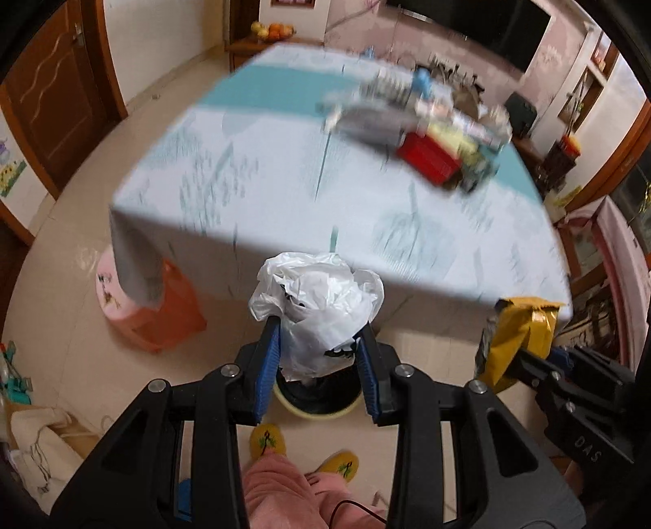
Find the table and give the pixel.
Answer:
[284, 183]

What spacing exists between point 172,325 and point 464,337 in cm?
76.7

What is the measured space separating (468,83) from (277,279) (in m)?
2.237

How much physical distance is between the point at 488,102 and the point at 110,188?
280.8cm

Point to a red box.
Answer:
[429,156]

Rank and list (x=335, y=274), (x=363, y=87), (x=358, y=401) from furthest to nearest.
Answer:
(x=358, y=401)
(x=363, y=87)
(x=335, y=274)

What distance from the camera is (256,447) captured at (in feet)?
1.918

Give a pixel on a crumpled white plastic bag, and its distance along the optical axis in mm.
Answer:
(320, 309), 98 mm

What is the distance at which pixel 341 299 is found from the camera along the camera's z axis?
0.343ft

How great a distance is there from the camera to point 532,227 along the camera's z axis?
29.3 cm

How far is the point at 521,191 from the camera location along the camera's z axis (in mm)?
338

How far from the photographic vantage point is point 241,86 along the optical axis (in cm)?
35.9

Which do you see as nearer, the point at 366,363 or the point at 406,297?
the point at 366,363

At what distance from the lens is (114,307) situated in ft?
1.558

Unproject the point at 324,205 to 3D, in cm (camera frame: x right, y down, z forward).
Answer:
(0.5, -5.1, 24.0)

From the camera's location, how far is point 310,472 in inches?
23.61

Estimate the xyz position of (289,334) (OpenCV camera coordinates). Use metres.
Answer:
(-0.012, 0.032, 0.101)

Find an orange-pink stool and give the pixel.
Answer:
(160, 313)

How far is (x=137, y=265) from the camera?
29.7 centimetres

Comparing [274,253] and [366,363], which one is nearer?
[366,363]

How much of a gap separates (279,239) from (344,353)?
5.38 inches
